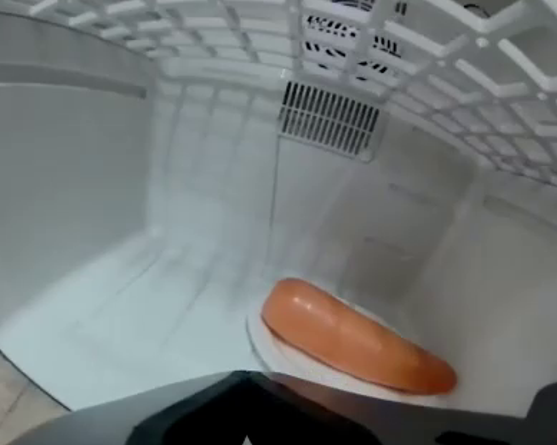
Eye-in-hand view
Query: What's the camera depth reading for point <73, 355>?
Result: 85 mm
Query: I want to know how far point <390, 248> is from the camera.
Result: 230 mm
Query: At what distance from the camera does point <378, 130> appear?
Result: 199 mm
Query: How far away from the viewer does point <407, 216> sit?
Result: 216 mm
Query: camera to point <189, 229> distance pls
Result: 238 mm
